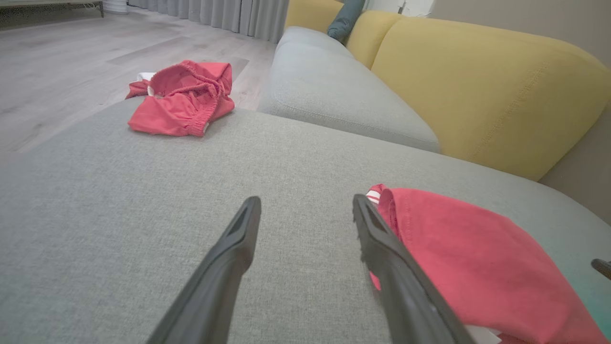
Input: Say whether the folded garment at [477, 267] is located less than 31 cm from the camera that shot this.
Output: yes
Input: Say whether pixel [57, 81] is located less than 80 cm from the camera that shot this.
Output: no
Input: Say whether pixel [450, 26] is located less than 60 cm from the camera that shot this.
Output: no
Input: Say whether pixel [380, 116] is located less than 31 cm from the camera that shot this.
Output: no
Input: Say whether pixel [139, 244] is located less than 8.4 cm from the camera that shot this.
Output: no
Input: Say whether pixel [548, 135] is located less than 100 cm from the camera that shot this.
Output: yes
